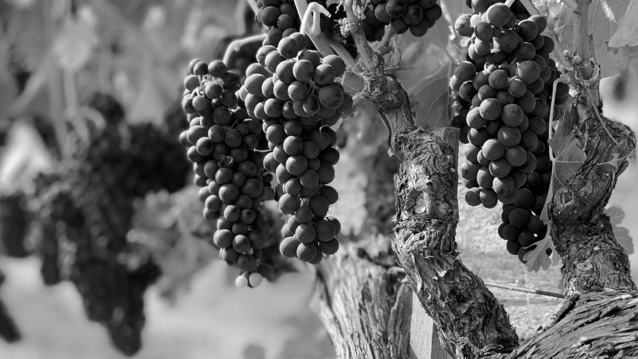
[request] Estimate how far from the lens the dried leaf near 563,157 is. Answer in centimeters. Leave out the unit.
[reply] 68.2
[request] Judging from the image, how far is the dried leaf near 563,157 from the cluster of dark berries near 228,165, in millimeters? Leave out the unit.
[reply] 257
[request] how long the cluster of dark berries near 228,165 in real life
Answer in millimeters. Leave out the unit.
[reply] 181
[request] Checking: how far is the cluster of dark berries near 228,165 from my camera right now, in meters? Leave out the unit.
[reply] 0.727
